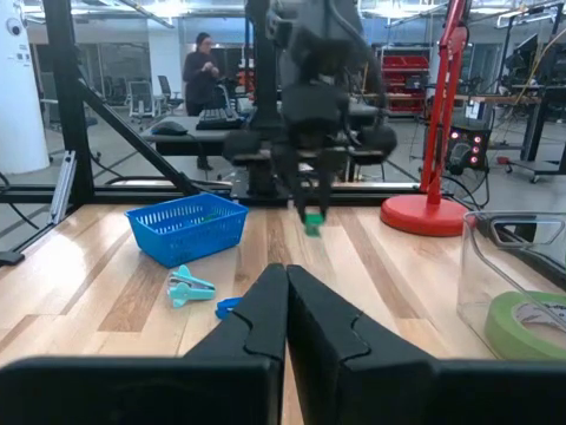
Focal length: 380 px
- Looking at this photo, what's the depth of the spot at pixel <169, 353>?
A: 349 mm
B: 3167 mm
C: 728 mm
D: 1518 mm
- A: 349 mm
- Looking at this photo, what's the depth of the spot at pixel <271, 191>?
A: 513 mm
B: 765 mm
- B: 765 mm
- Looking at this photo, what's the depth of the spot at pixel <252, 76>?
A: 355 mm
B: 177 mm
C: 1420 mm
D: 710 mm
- D: 710 mm
